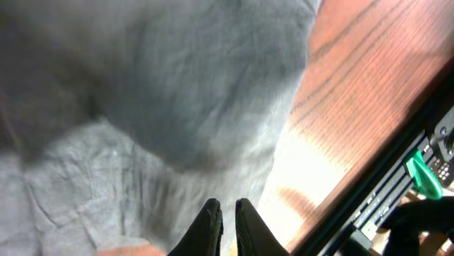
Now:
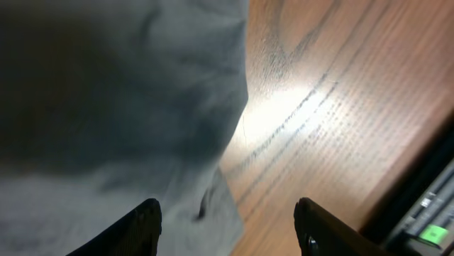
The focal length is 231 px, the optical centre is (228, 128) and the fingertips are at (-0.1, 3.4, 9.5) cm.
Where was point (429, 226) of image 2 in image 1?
[368, 221]
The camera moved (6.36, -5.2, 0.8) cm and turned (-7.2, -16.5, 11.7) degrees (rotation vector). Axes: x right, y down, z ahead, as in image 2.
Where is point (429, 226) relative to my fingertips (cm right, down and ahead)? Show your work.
Same point in image 1: (368, 221)
Lens distortion: small
Without the rotation = (368, 221) rotated by (7.2, 16.5, -11.7) degrees = (492, 165)
Parallax in x = 492 - 429 = 63 px
Pixels from centre = 492 - 228 = 264 px
Depth = (focal length * move right - pixels from centre * move ahead) / parallax = (231 * 6.36 - 264 * 0.8) / 63 = (1469.16 - 211.2) / 63 = 1257.96 / 63 = 20.0 cm
Right of the camera: about 17.6 cm
Down from the camera: about 8.6 cm
Offset = (right, down, depth) - fingertips = (17.6, 8.6, 20.0) - (-0.1, 3.4, 9.5) = (17.7, 5.2, 10.5) cm
Between the fingers? no
